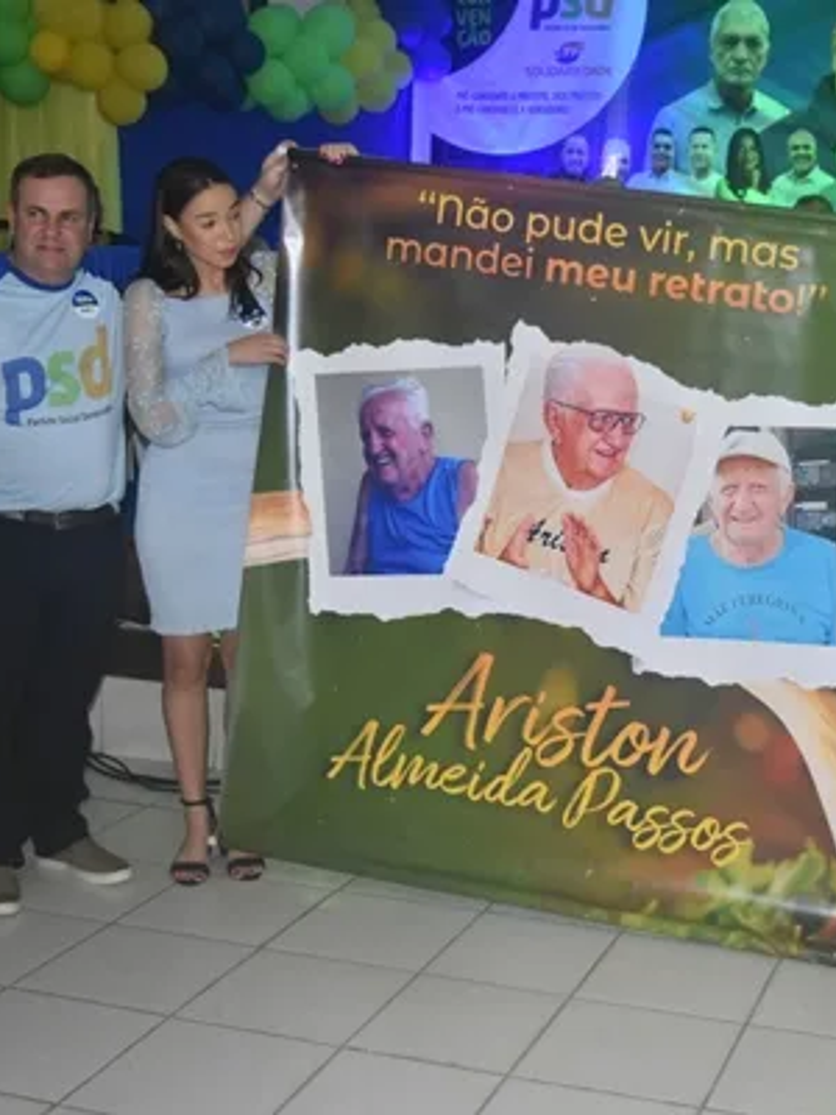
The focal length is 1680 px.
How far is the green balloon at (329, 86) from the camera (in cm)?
664.5
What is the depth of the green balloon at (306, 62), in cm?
654.3
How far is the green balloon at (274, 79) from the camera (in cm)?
653.5
